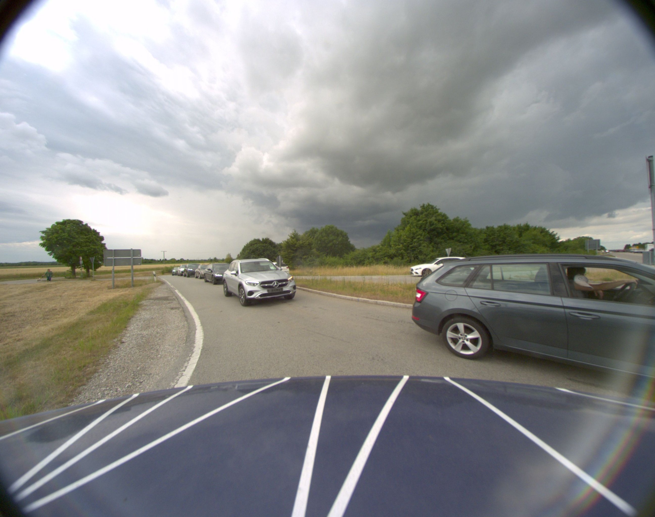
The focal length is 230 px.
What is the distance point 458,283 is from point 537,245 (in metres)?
40.8

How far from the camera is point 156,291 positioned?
1397 centimetres

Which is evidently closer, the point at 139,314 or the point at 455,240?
the point at 139,314

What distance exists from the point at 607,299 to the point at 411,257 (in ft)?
99.4

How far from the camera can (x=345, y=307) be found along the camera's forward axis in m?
7.58

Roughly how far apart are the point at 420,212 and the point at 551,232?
28.2 m

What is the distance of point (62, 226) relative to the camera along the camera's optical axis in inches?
1188

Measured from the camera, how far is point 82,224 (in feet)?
107

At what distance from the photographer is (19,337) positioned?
599cm

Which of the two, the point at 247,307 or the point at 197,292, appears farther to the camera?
the point at 197,292

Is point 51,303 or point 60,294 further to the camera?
point 60,294

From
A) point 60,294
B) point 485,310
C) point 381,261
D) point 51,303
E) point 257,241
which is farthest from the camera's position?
point 257,241

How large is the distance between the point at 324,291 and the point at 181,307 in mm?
5685

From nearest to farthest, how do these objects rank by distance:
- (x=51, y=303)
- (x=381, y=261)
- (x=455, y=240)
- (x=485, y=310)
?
(x=485, y=310)
(x=51, y=303)
(x=381, y=261)
(x=455, y=240)

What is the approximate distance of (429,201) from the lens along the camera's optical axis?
35.6m

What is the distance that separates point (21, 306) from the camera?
435 inches

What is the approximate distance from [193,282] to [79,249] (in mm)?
25769

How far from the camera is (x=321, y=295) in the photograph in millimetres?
9354

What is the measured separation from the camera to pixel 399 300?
7.30 meters

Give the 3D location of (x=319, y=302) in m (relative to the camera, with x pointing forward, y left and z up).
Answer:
(8.51, 0.35, -1.53)

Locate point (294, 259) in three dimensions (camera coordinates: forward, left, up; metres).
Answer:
(36.68, 5.56, 0.23)

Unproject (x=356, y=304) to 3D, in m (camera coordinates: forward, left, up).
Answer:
(7.65, -0.92, -1.45)

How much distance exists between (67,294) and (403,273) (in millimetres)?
25882
